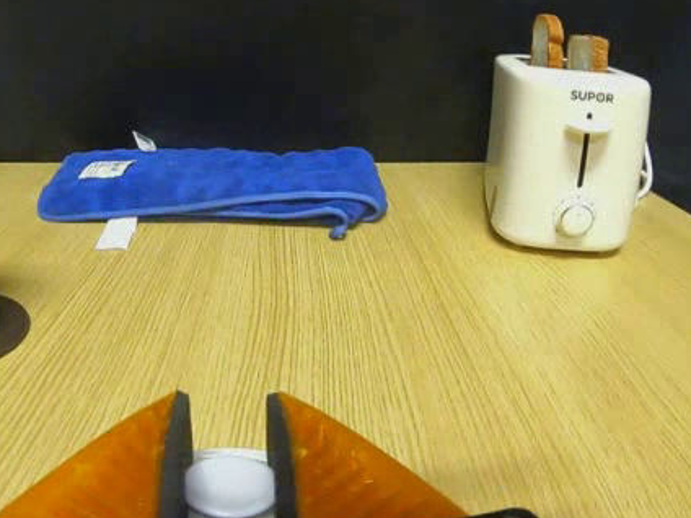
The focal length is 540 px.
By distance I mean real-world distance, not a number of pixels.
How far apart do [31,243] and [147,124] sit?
0.279 metres

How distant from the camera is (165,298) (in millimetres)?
347

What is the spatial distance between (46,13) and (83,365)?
53.6cm

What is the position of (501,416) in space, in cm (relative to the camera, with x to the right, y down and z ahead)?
(8.3, 9.2, 25.2)

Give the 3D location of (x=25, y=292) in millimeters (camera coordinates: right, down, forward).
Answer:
(-229, 36, 331)

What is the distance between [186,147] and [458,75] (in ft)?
1.188

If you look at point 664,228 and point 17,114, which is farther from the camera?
point 17,114

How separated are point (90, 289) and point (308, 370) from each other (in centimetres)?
17.9

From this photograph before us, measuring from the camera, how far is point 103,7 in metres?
0.516

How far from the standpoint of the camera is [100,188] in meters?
0.487

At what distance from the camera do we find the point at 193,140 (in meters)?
0.631

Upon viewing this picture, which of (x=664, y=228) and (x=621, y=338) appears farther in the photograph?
(x=664, y=228)

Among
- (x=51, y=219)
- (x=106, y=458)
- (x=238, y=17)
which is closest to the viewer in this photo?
(x=106, y=458)

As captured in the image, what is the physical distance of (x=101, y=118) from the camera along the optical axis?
1.969 feet

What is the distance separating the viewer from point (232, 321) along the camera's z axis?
0.327 meters

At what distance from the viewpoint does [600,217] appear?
1.339ft

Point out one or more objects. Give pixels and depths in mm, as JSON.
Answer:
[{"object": "teacup lid", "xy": [228, 489], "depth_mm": 104}, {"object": "wooden table", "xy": [478, 355], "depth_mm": 304}, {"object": "cream toaster", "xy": [567, 152], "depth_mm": 391}, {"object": "folded blue towel", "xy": [217, 183], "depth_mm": 501}]

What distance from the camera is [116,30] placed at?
535 mm
